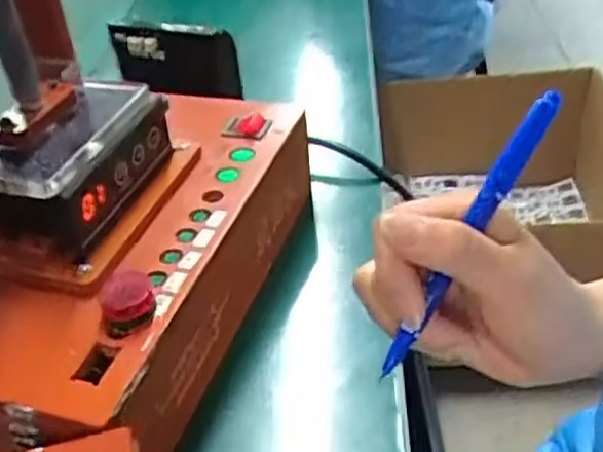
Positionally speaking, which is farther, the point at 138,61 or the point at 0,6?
the point at 138,61

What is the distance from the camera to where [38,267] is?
1.296ft

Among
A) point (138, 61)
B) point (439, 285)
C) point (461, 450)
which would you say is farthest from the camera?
point (461, 450)

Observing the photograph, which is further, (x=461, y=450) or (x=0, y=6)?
(x=461, y=450)

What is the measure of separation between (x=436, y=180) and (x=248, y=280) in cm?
124.0

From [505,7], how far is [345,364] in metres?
1.780

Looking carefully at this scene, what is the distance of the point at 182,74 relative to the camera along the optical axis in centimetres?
64.7

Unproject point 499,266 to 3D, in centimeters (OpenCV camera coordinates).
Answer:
(7.8, 1.6, 29.3)

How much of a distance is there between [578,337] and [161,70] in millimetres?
440

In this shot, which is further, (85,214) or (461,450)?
(461,450)

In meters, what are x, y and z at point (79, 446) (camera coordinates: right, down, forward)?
(-0.098, 0.097, 0.321)

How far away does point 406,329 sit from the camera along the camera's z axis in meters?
0.299

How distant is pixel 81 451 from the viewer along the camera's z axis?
1.046 ft

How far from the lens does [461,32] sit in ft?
5.607

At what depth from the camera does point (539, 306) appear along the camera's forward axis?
1.001 ft

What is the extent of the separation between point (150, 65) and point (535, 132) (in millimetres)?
412

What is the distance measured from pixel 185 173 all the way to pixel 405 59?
106.4cm

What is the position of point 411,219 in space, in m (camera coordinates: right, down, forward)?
(0.043, -0.003, 0.293)

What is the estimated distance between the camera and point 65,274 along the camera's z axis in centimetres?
39.4

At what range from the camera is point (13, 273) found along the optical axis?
404mm

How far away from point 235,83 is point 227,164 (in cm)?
20.1

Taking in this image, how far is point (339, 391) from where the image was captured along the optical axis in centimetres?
43.9

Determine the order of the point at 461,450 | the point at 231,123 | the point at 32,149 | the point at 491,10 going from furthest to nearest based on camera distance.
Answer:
the point at 491,10 > the point at 461,450 > the point at 231,123 > the point at 32,149
